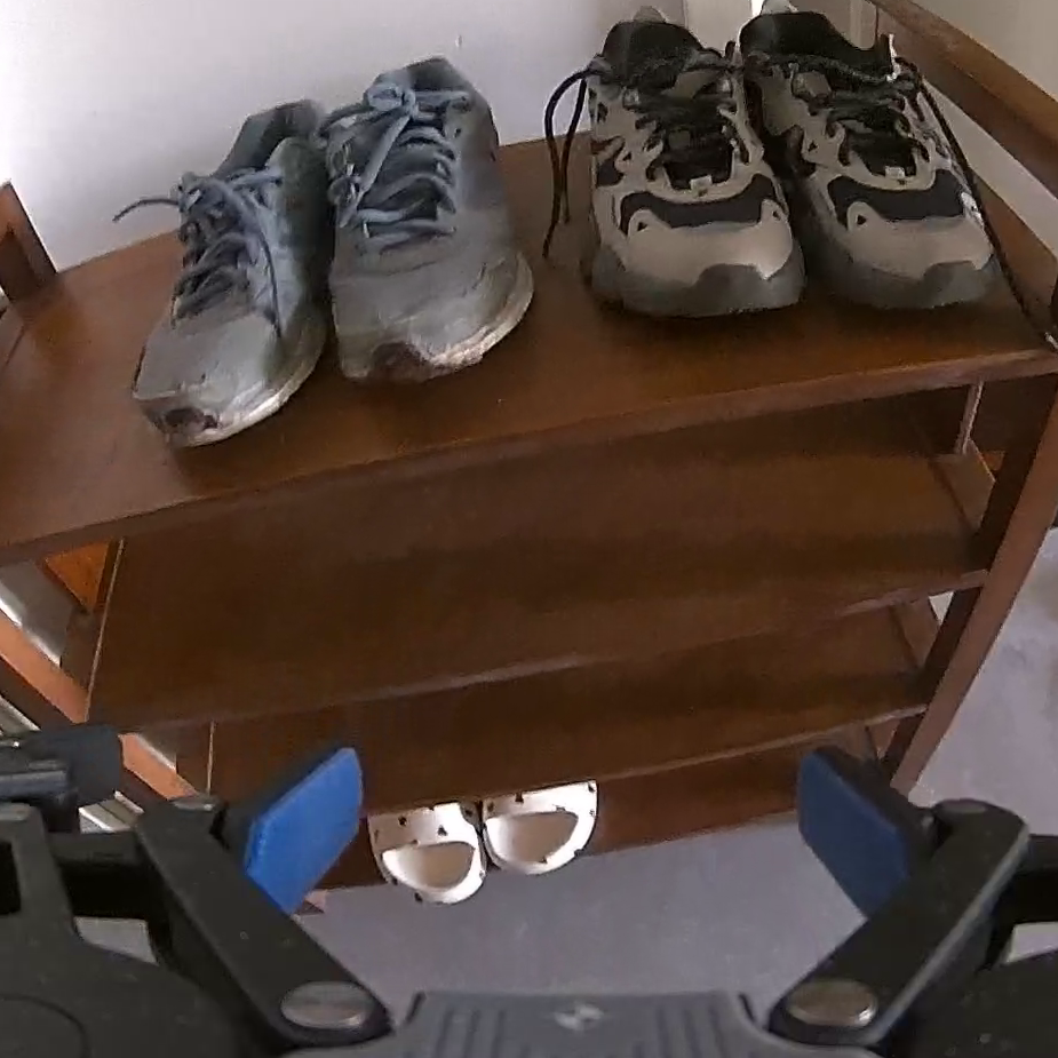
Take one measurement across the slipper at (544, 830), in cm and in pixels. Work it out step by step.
Physical span ≈ 11.0 cm
Edge pixels: (483, 840), (595, 822)
Apparent span = sqrt((595 - 483)^2 + (840 - 822)^2) = 113 px
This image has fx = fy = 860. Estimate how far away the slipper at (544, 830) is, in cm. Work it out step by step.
Distance = focal length * physical span / apparent span = 860 * 11.0 / 113 = 83.7 cm
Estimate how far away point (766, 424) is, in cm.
60.5
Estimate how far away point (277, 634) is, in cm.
54.3
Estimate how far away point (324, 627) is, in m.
0.542
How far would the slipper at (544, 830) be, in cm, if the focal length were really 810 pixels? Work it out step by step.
Distance = focal length * physical span / apparent span = 810 * 11.0 / 113 = 78.8 cm
